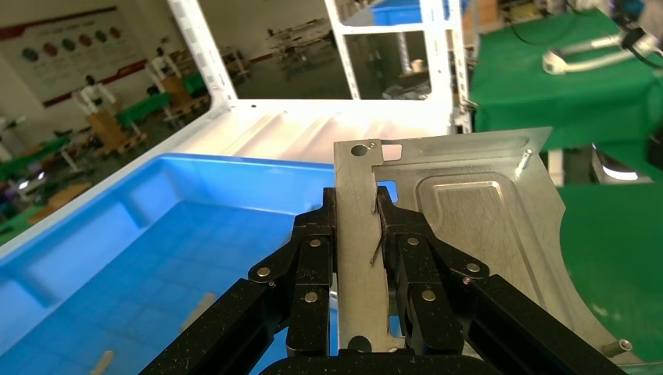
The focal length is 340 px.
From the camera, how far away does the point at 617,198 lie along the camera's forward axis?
0.633 metres

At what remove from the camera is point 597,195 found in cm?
65.4

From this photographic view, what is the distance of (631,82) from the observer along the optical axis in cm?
101.2

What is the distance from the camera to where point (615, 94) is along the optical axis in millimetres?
1041
